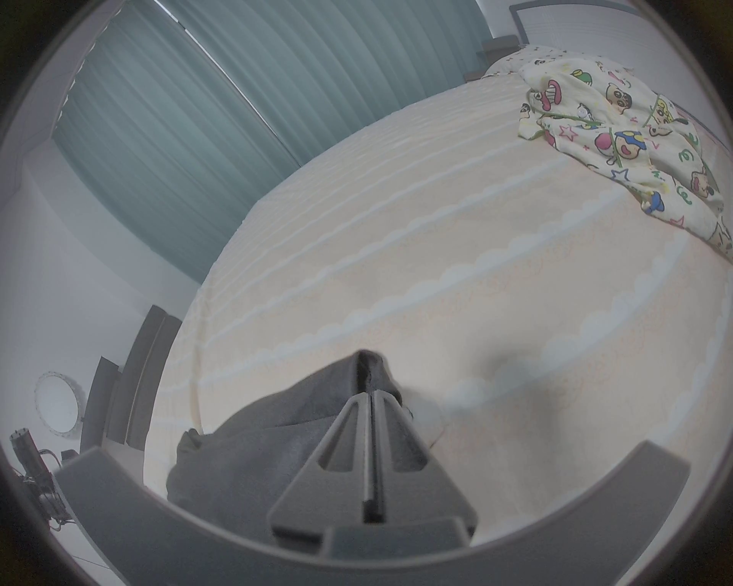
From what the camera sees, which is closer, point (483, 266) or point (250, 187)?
point (483, 266)

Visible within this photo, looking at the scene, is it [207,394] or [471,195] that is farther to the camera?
[207,394]

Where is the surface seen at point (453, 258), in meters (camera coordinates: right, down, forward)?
(0.067, -0.027, 0.144)

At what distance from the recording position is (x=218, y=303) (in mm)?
366

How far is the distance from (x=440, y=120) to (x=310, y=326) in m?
0.537

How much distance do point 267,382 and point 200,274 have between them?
226.5cm

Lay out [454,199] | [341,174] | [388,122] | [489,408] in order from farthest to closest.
[388,122] > [341,174] > [454,199] > [489,408]

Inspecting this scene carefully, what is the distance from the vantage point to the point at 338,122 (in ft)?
3.341

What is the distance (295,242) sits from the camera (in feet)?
1.015

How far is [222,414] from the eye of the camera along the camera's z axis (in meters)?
0.173

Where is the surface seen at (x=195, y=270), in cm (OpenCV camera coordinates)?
(-177.1, -23.8, 164.7)

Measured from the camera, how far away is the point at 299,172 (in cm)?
85.5

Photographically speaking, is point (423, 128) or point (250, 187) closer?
point (423, 128)

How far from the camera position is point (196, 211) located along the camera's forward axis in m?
1.247

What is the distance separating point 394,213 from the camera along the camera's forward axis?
0.217 m

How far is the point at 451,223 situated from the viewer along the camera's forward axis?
16.5 cm

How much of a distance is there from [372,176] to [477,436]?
36.8 cm

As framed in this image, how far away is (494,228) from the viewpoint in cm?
13.8

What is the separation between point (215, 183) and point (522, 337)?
5.998ft

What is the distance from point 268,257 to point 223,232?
1629 mm

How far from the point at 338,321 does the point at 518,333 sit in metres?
0.131

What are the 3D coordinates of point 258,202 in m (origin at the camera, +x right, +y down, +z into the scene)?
(-0.624, -0.523, 0.992)

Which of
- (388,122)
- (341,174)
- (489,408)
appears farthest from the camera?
(388,122)
